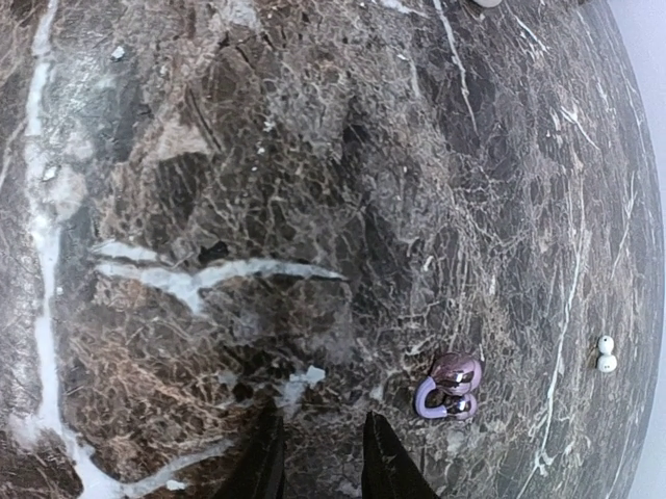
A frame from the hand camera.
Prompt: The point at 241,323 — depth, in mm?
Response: 95 millimetres, roughly.

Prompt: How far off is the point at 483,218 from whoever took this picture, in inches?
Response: Its depth is about 5.6 inches.

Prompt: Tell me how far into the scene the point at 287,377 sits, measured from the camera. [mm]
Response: That's 100 millimetres.

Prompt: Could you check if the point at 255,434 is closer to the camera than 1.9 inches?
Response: Nope

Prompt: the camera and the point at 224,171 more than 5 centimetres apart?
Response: Yep

